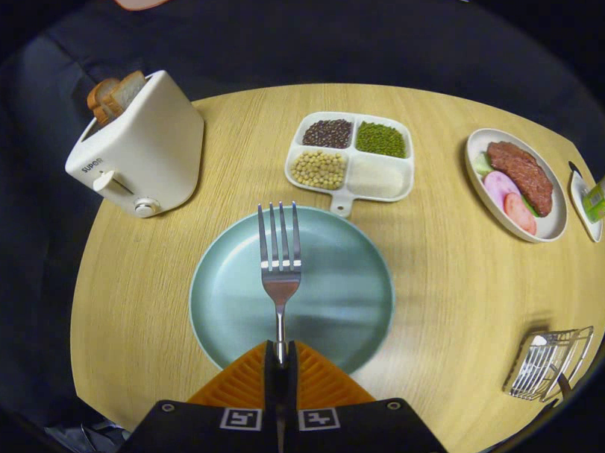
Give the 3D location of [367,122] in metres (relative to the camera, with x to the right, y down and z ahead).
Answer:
(0.106, -0.192, 0.351)

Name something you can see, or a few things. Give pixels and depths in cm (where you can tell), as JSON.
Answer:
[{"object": "green bottle", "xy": [603, 195]}, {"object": "white toaster", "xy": [142, 150], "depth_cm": 22.6}, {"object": "silver fork", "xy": [281, 281], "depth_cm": 14.6}, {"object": "wire cutlery holder", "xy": [548, 363]}, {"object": "pale green plate", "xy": [350, 296], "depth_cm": 24.1}]

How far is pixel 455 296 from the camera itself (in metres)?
0.228

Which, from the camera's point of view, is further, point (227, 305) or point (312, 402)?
point (227, 305)

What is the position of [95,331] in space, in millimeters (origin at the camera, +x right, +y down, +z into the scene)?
(-360, 204, 270)

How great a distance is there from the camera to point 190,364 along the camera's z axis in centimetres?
23.5

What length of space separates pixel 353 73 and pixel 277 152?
33.5cm

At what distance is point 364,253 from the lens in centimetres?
24.7

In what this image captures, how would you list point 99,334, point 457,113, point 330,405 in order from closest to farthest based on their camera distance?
point 330,405
point 99,334
point 457,113

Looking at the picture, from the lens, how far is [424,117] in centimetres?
36.0

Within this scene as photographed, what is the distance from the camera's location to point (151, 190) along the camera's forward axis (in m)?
0.281

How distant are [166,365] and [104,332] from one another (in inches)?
6.01

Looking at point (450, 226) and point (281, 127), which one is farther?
point (281, 127)

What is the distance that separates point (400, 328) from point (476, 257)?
0.137 meters

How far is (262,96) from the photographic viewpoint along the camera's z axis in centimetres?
46.0

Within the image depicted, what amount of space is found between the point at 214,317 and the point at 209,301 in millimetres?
22

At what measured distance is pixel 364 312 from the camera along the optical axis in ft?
0.748

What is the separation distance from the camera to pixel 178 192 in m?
0.315
